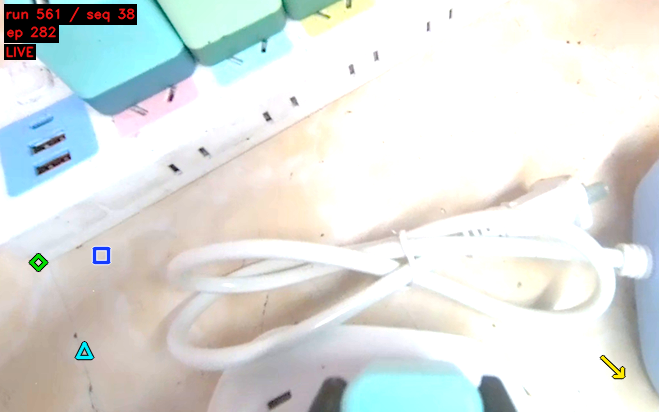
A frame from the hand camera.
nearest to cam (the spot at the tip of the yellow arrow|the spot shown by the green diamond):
The spot at the tip of the yellow arrow
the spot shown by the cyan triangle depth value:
0.19 m
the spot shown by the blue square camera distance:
0.21 m
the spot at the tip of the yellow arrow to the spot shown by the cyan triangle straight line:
0.20 m
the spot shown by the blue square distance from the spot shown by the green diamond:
0.03 m
